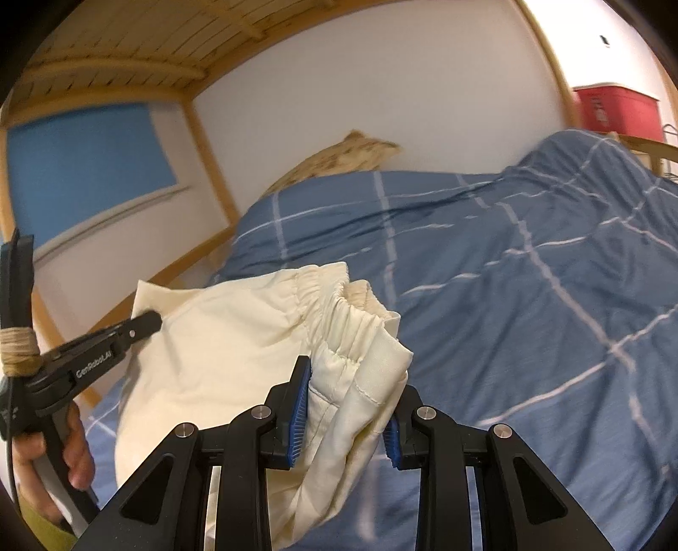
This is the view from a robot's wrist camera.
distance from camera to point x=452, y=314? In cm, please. About 37.4 cm.
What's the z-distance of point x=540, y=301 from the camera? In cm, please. Roughly 31.8 cm from the viewpoint.
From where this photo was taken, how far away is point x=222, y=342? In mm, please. Looks like 164 mm.
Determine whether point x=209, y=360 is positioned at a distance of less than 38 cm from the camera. Yes.
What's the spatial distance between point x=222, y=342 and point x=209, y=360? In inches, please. It comes to 0.6 in.
